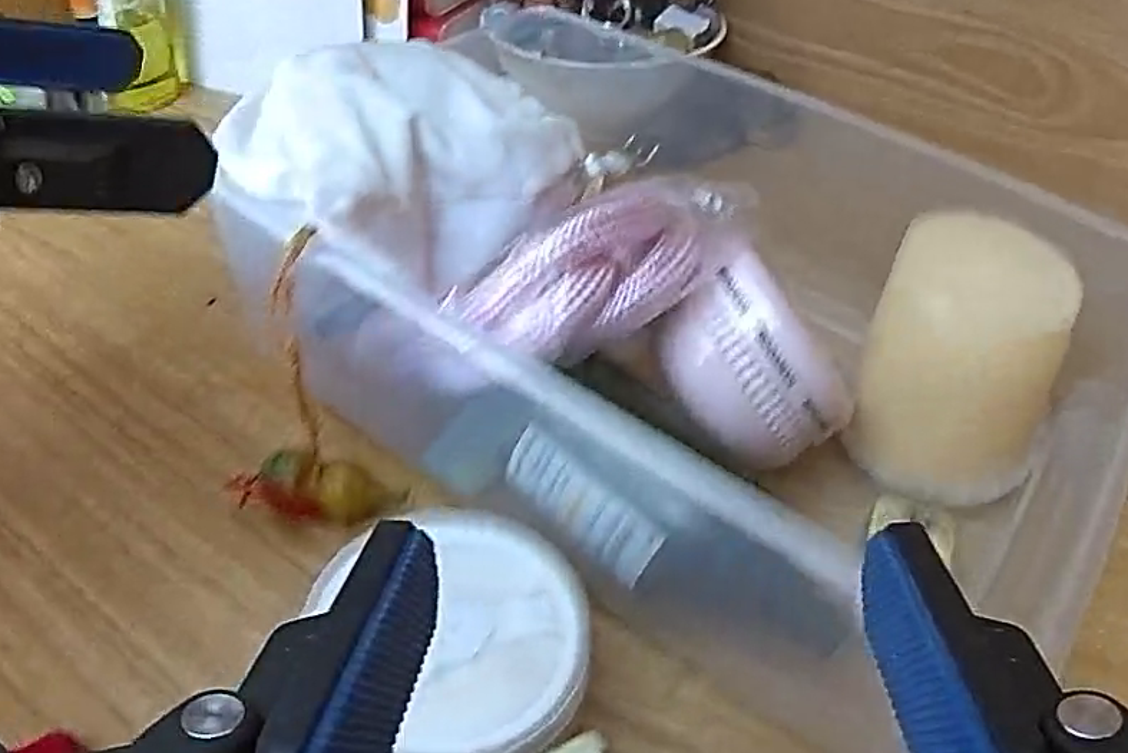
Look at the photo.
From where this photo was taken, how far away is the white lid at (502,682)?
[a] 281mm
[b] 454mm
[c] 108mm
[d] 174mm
d

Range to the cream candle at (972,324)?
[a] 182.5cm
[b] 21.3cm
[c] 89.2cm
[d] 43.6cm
b

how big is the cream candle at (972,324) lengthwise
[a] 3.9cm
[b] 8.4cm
b

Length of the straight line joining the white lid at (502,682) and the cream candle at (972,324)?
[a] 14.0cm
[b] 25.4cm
a

